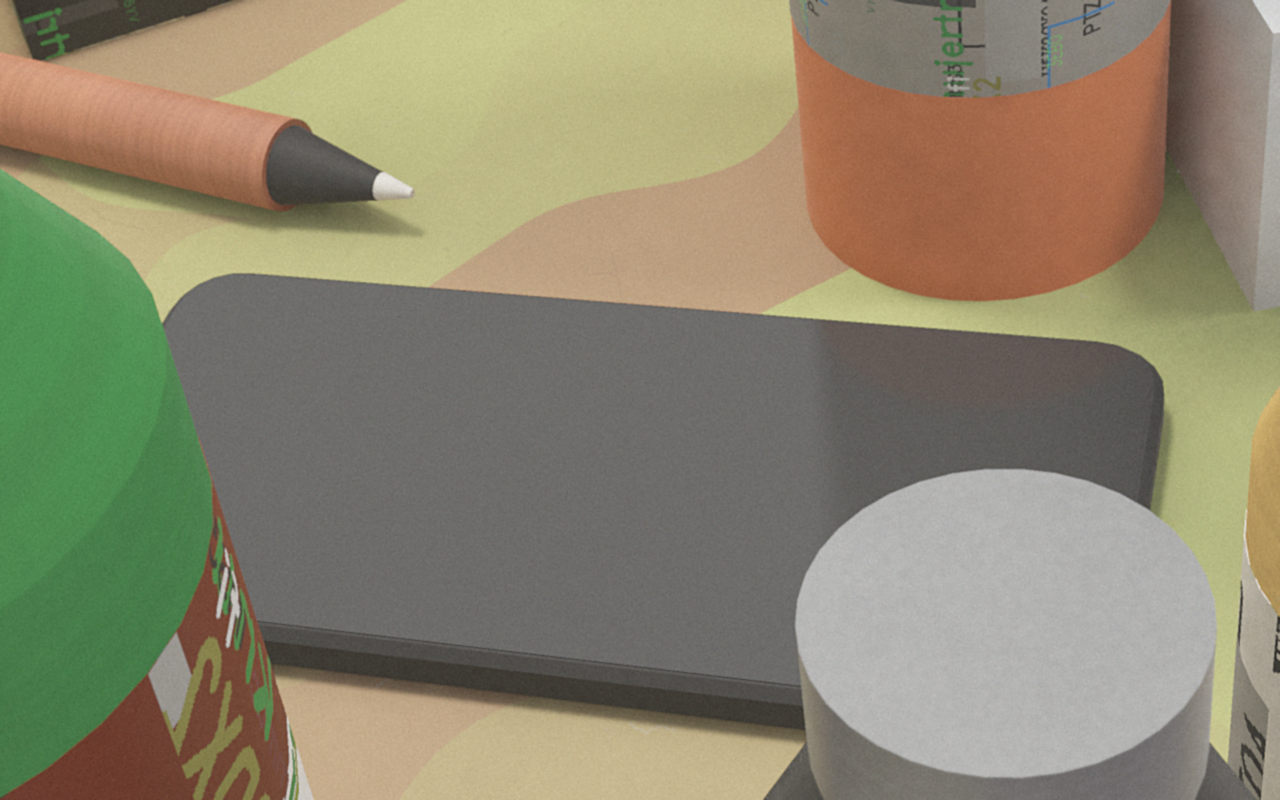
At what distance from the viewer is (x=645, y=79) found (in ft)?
1.490

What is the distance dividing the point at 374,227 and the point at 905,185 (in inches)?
3.85

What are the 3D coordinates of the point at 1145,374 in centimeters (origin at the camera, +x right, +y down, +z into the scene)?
(7.5, -0.4, 36.9)

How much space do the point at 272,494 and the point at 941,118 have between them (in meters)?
0.115

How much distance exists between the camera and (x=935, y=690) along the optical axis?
0.174 m

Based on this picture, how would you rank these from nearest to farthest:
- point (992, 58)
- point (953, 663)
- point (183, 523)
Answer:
point (953, 663) → point (183, 523) → point (992, 58)

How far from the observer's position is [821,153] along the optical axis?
15.69 inches

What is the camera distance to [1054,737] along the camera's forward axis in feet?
0.557

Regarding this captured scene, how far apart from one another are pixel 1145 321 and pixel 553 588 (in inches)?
4.23

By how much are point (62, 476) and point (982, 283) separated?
22.3cm

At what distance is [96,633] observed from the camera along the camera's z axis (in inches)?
8.00

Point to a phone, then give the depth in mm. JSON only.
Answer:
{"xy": [597, 473], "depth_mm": 366}

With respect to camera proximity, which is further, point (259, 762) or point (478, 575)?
point (478, 575)

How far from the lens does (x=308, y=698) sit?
351 millimetres

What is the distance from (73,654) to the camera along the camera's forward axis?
20.1 cm

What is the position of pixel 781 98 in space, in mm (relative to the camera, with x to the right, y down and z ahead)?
(25, -54, 445)

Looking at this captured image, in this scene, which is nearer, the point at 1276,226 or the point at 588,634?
the point at 588,634

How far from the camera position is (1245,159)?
378 mm
